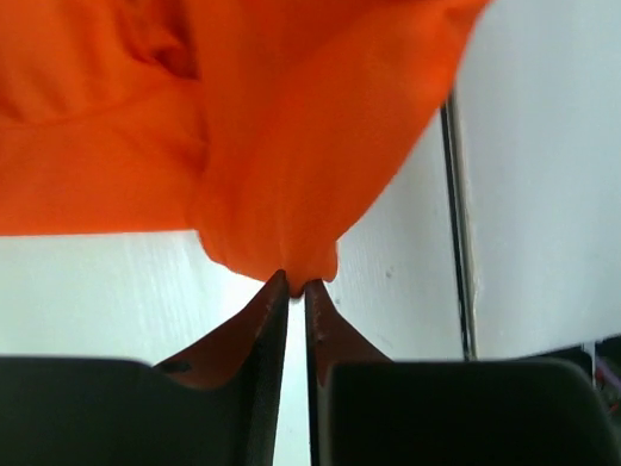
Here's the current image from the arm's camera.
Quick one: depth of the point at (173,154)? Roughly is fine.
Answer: About 26 centimeters
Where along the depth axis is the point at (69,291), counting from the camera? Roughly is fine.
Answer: About 30 centimeters
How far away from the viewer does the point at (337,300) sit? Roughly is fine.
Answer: About 31 centimeters
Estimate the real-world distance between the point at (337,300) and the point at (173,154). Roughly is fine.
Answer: About 14 centimeters
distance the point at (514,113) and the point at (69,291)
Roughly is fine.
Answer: About 30 centimeters
